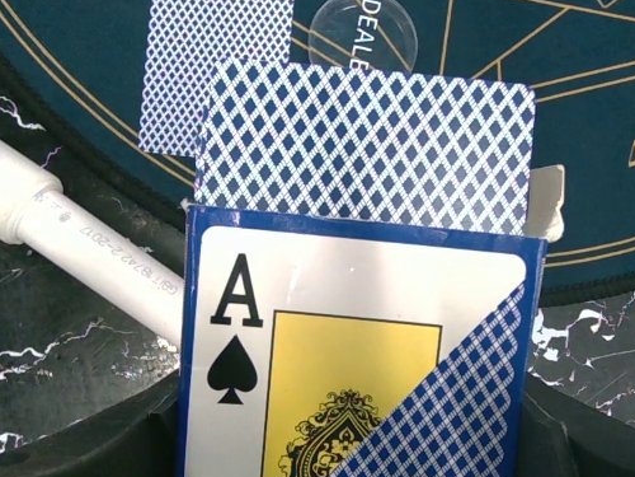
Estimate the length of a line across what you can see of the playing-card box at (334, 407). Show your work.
Physical span ≈ 6.2 cm
Endpoints: (180, 394), (514, 424)
Span in pixels = √((514 - 180)² + (424 - 394)²) = 335 px
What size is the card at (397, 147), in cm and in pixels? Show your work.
Physical span ≈ 6.1 cm
Endpoints: (204, 129), (530, 160)
Span in pixels = √((530 - 204)² + (160 - 129)²) = 327 px
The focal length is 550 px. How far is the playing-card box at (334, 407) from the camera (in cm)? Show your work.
Depth = focal length × physical span / span in pixels = 550 × 6.2 / 335 = 10.2 cm
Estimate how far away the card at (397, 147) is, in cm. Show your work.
Depth = focal length × physical span / span in pixels = 550 × 6.1 / 327 = 10.3 cm
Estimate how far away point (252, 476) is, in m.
0.10
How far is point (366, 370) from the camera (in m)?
0.10
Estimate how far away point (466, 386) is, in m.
0.10
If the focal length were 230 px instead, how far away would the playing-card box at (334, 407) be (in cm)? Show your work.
Depth = focal length × physical span / span in pixels = 230 × 6.2 / 335 = 4.3 cm
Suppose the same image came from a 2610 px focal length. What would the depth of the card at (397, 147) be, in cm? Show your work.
Depth = focal length × physical span / span in pixels = 2610 × 6.1 / 327 = 48.7 cm
